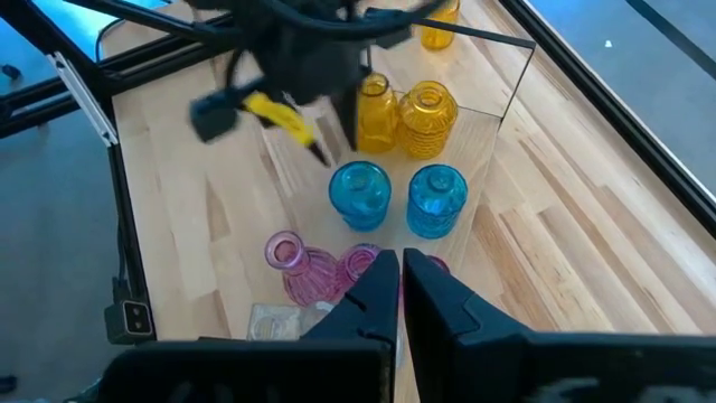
Scanning the photo bottom row first and moving up, which gets encountered later, the amber vase at pixel column 436, row 38 or the yellow vase at pixel column 429, row 105?
=> the amber vase
Suppose we store range-from-camera for the yellow vase at pixel column 429, row 105 and the amber vase at pixel column 436, row 38. Which gets the minimum of the two ranges, the amber vase at pixel column 436, row 38 or the yellow vase at pixel column 429, row 105?
=> the yellow vase
In a camera frame with z pointing forward, is the z-offset from the yellow vase at pixel column 429, row 105 to the amber vase at pixel column 436, row 38 positive or negative?
=> positive
